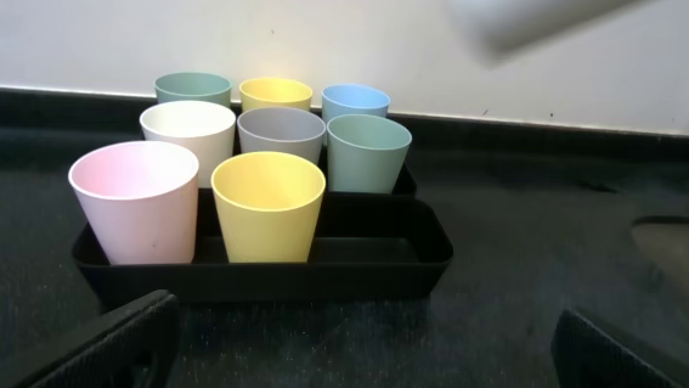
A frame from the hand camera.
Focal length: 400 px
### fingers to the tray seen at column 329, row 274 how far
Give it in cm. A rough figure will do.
18 cm

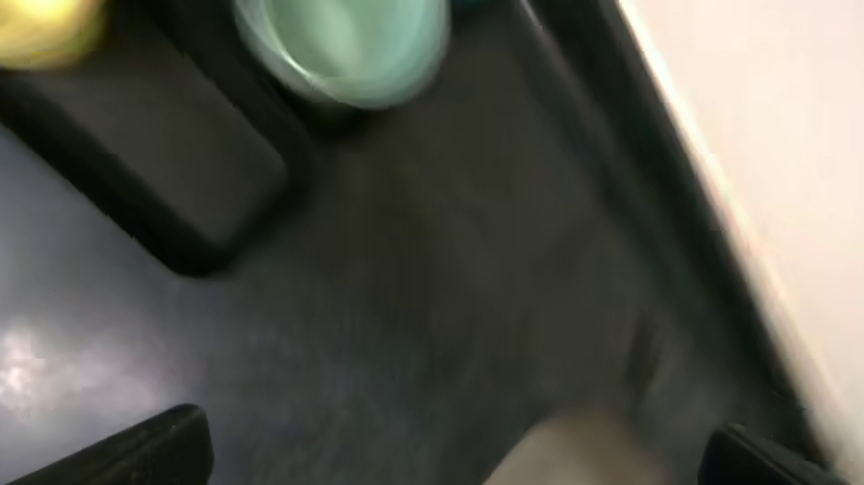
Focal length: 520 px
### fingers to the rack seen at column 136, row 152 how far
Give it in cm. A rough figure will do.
23 cm

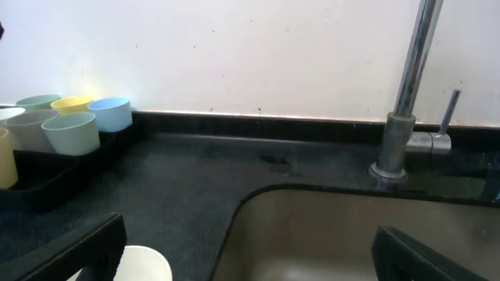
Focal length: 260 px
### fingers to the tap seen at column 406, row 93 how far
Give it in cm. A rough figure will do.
35 cm

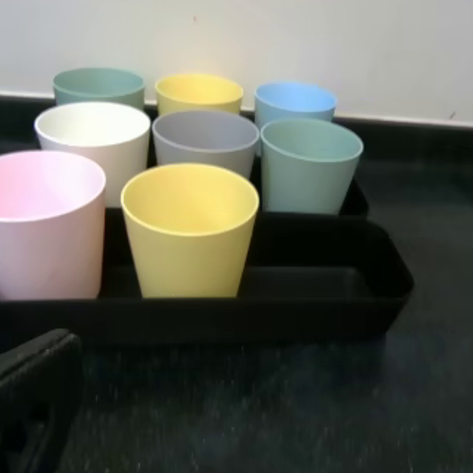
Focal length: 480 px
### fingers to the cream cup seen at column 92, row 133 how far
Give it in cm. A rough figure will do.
31 cm

